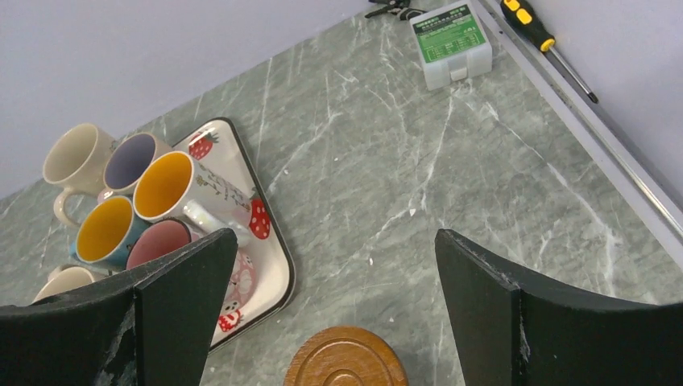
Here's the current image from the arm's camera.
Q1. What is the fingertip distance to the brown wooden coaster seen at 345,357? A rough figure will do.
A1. 8 in.

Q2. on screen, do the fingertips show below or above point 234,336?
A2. Above.

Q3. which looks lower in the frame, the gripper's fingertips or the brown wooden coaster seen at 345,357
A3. The brown wooden coaster seen at 345,357.

